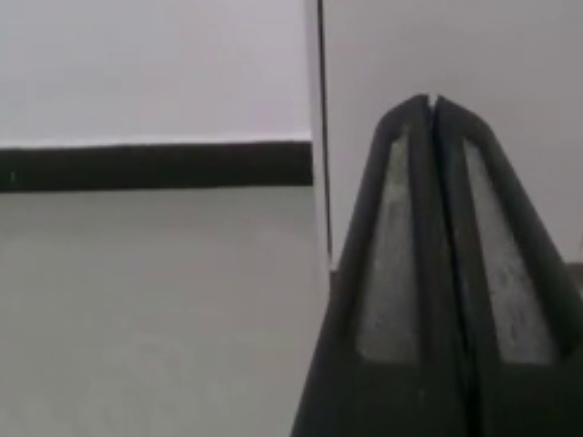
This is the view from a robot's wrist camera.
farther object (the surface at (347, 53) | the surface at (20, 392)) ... the surface at (20, 392)
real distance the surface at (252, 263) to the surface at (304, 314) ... 10.0 cm
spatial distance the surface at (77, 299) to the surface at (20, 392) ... 12.5 cm
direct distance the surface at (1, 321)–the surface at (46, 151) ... 22.2 cm
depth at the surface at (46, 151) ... 104.1 cm
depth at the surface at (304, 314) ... 93.4 cm
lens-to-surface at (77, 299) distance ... 97.3 cm
